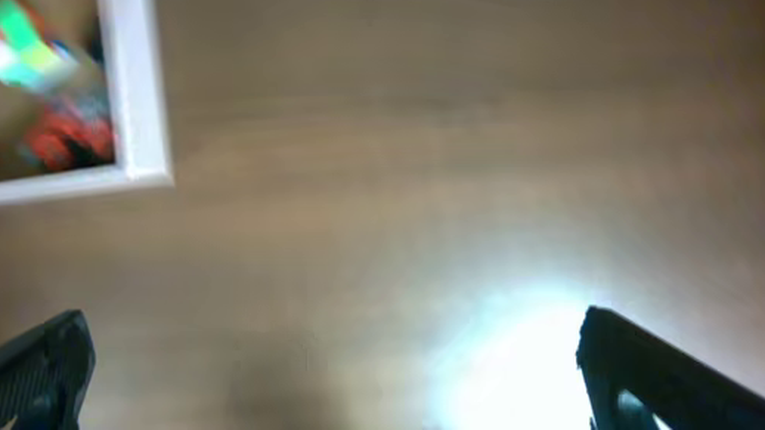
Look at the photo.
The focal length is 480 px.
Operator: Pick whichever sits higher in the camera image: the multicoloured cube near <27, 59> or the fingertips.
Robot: In the camera image, the multicoloured cube near <27, 59> appears higher than the fingertips.
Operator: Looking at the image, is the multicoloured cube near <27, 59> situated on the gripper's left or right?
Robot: That's left.
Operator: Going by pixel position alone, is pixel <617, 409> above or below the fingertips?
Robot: Pixel <617, 409> appears below the fingertips in the 2D image.
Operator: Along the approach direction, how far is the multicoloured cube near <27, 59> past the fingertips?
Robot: I'd say 33.6 cm.
